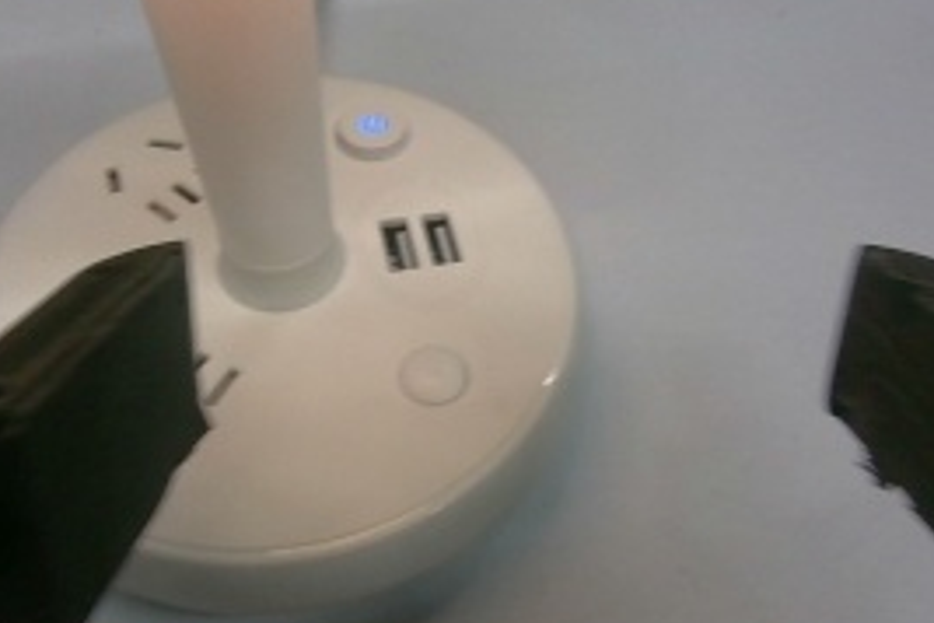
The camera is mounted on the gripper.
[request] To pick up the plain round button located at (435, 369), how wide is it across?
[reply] The plain round button located at (435, 369): about 12 millimeters.
